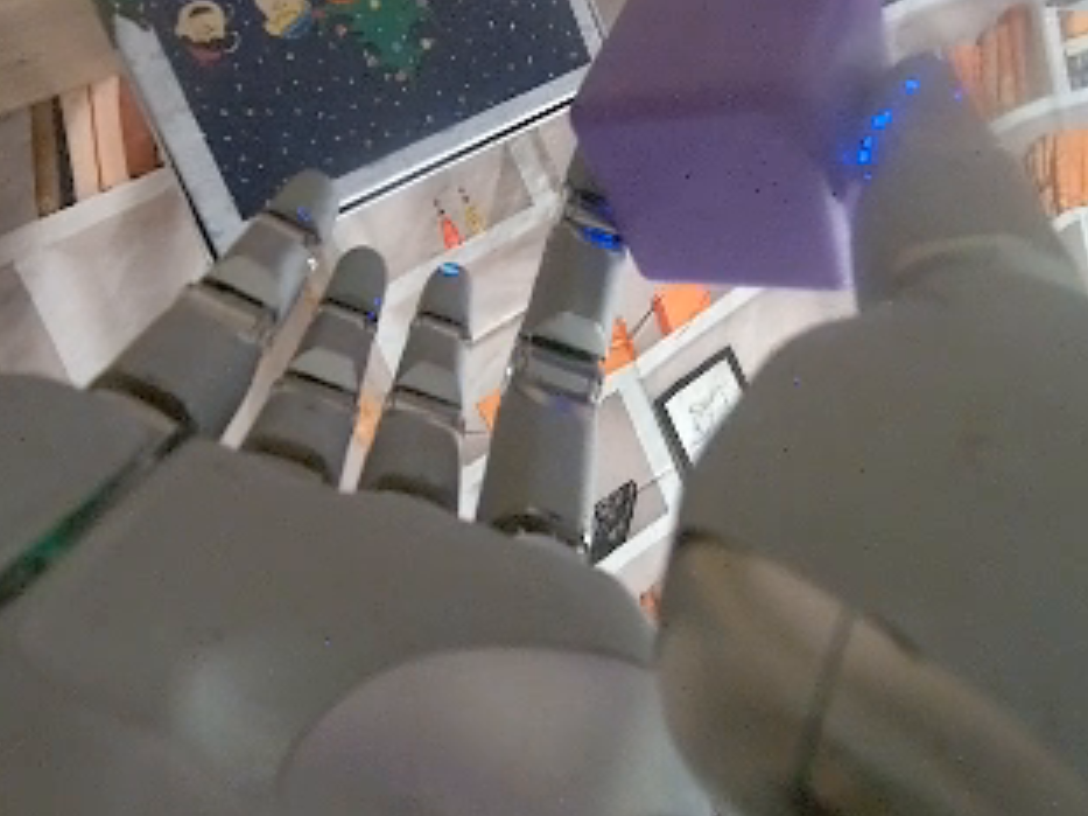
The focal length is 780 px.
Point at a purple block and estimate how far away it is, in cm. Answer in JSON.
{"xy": [736, 68], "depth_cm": 11.5}
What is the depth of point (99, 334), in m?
0.554
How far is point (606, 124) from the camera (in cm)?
12.4
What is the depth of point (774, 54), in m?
0.113
